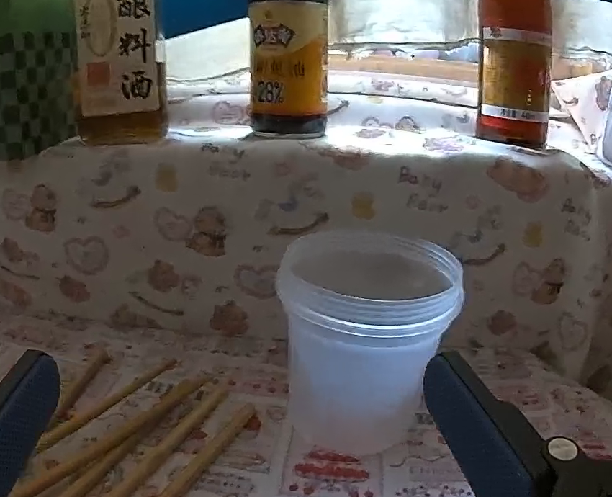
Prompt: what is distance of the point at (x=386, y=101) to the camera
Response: Its depth is about 38 centimetres.

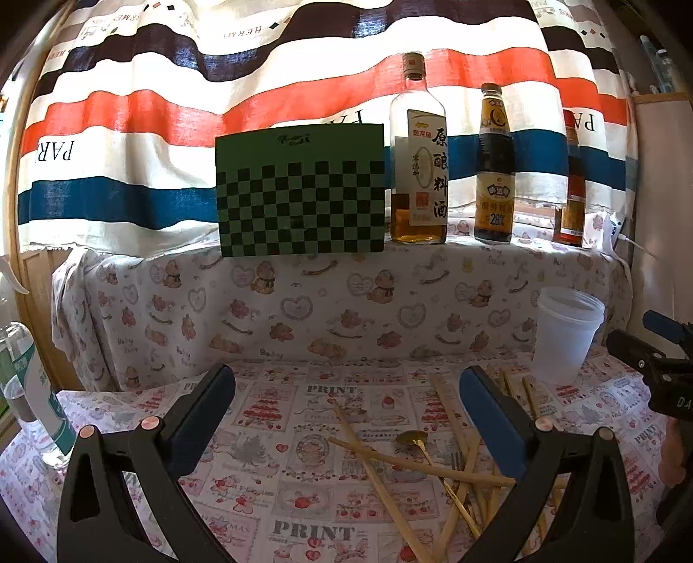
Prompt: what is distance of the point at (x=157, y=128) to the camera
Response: Its depth is about 24 centimetres.

